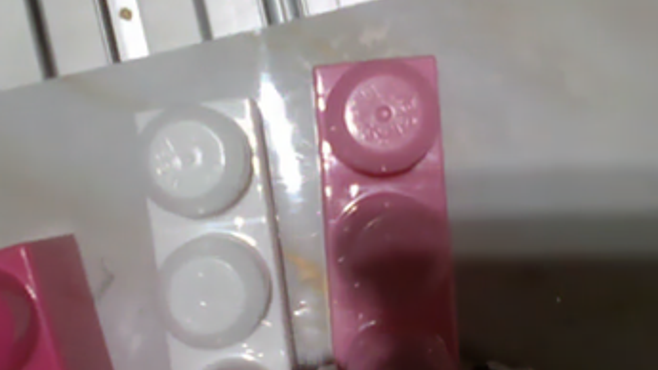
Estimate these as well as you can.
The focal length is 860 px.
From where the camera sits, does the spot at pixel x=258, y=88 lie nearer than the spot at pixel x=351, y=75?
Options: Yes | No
No
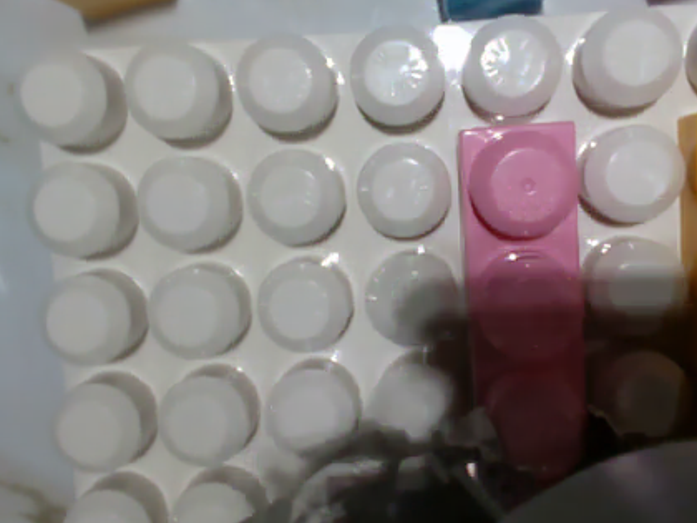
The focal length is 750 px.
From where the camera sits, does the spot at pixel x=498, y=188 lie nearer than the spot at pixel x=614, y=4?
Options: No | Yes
Yes
